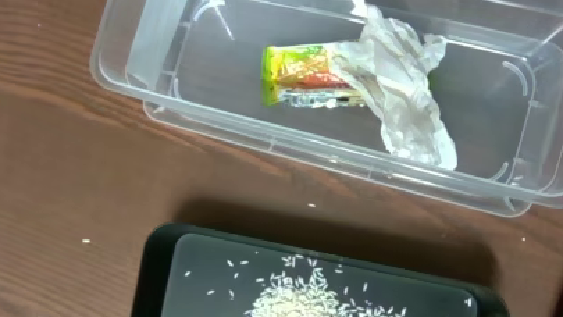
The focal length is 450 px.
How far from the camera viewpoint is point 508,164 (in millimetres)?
357

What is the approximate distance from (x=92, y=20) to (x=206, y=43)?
0.121 meters

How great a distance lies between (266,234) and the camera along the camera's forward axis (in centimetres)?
37.9

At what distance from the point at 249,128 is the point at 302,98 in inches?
2.04

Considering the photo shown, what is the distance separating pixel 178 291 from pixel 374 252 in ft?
0.550

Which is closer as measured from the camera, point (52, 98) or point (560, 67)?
point (560, 67)

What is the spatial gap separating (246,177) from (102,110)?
0.153 metres

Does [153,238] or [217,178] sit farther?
[217,178]

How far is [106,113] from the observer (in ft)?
1.361

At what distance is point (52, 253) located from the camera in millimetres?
403

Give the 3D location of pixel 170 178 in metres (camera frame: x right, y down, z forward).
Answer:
(-0.099, 0.018, 0.397)

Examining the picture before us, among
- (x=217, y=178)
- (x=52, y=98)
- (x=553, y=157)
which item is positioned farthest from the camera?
(x=52, y=98)

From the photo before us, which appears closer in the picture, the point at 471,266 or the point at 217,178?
the point at 471,266

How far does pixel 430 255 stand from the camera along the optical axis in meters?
0.357

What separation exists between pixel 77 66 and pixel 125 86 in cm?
15.4

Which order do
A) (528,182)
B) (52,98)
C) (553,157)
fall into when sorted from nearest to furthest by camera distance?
(553,157), (528,182), (52,98)

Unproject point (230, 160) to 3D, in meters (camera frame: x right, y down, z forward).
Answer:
(-0.045, 0.002, 0.391)

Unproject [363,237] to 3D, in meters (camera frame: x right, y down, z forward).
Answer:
(0.066, 0.064, 0.366)

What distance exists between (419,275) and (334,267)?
0.214ft

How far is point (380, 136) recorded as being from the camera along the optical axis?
37.4 centimetres

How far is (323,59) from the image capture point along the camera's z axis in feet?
1.168

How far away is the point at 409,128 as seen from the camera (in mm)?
333

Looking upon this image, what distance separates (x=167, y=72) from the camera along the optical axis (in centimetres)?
39.8
